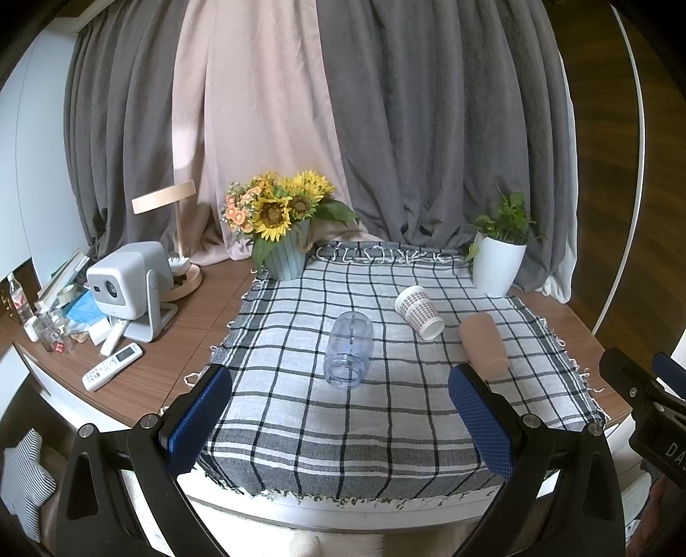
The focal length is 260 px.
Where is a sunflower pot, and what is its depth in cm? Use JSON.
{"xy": [284, 262], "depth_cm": 65.0}
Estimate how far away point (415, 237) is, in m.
0.76
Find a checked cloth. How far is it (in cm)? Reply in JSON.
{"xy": [389, 438], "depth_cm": 31.0}
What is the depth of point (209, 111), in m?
0.55
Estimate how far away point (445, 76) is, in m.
0.46
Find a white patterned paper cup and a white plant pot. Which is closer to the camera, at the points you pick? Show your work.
White patterned paper cup: pixel (415, 308), depth ≈ 48.3 cm
White plant pot: pixel (498, 260), depth ≈ 55.5 cm
Compare the depths: 48.3 < 55.5
Closer: white patterned paper cup
